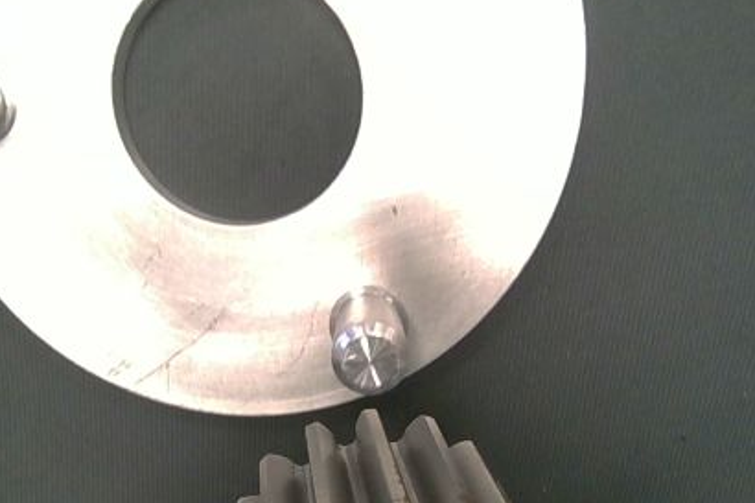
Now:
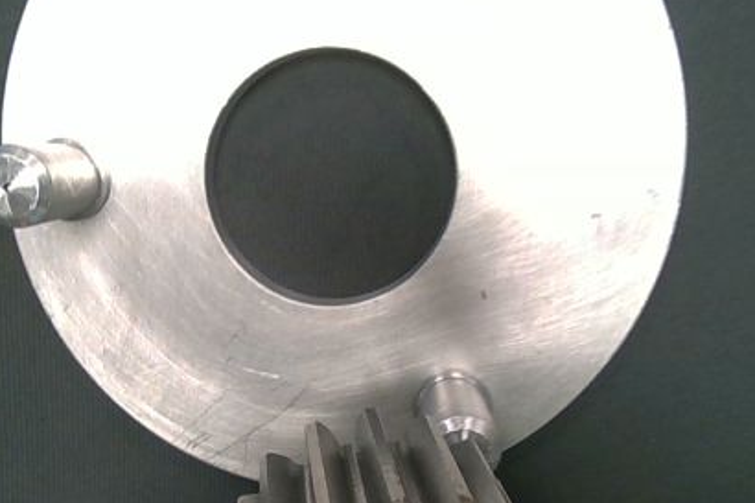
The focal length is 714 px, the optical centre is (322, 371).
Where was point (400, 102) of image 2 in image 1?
[306, 17]
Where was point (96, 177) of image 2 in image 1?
[0, 98]
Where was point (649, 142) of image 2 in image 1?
[549, 52]
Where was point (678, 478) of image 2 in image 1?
[593, 391]
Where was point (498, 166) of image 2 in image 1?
[403, 79]
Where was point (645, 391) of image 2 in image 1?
[558, 305]
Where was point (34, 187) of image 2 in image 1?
out of view
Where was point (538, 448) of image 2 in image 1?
[457, 366]
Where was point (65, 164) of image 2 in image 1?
out of view
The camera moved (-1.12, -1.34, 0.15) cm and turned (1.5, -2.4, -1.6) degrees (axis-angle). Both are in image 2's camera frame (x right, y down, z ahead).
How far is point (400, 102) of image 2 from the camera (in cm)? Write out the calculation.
Same point in image 1: (306, 17)
Lens distortion: small
Corrected for the turn = (306, 17) rotated by (-1.5, 2.4, 1.6) degrees = (345, 40)
Shift in y = 40 - 102 = -62 px
Pixels from centre = 40 - 371 = -331 px
Depth = (focal length * move down - pixels from centre * move ahead) / shift = (714 * (-1.34) - (-331) * 0.15) / (-62) = (-956.76 - (-49.65)) / (-62) = -907.11 / (-62) = 14.6 cm
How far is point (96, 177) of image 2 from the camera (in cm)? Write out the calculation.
Same point in image 1: (0, 98)
Lens distortion: small
Corrected for the turn = (0, 98) rotated by (-1.5, 2.4, 1.6) degrees = (45, 116)
Shift in y = 116 - 177 = -61 px
Pixels from centre = 116 - 371 = -255 px
Depth = (focal length * move down - pixels from centre * move ahead) / shift = (714 * (-1.34) - (-255) * 0.15) / (-61) = (-956.76 - (-38.25)) / (-61) = -918.51 / (-61) = 15.1 cm
